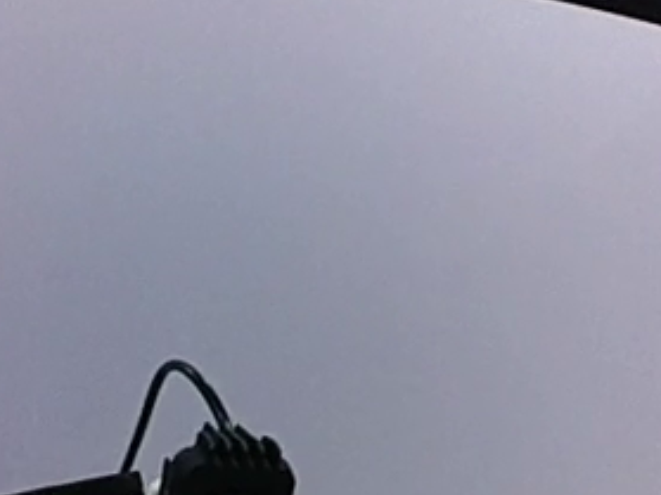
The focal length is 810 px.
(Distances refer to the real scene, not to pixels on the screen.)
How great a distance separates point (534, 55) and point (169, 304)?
0.415 metres

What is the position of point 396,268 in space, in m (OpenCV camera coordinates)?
(0.057, 0.018, 0.696)

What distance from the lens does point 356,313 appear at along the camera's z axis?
0.684m

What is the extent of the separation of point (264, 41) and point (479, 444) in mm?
403

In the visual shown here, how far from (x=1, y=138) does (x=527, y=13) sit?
499 millimetres

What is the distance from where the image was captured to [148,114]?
0.665m

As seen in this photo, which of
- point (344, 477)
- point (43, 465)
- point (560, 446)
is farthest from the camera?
point (560, 446)

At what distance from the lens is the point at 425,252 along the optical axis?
70.5cm

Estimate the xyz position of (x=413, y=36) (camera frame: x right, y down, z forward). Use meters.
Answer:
(0.075, -0.195, 0.728)

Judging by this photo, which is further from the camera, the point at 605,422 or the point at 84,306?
the point at 605,422

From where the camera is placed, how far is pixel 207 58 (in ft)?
2.239

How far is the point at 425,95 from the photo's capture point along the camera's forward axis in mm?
724

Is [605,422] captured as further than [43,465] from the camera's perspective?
Yes

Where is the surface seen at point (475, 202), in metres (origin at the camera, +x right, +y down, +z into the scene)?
(0.129, -0.042, 0.721)

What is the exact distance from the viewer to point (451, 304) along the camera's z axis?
2.310ft

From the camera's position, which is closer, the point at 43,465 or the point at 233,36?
the point at 43,465

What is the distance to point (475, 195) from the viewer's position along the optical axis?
2.370ft

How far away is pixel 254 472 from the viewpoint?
0.718 ft

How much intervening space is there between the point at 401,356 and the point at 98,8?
1.317 feet

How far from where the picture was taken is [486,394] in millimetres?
702

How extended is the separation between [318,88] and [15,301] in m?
0.313

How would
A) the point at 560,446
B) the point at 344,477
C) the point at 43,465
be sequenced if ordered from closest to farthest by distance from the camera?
the point at 43,465 → the point at 344,477 → the point at 560,446

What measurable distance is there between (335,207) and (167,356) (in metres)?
0.189
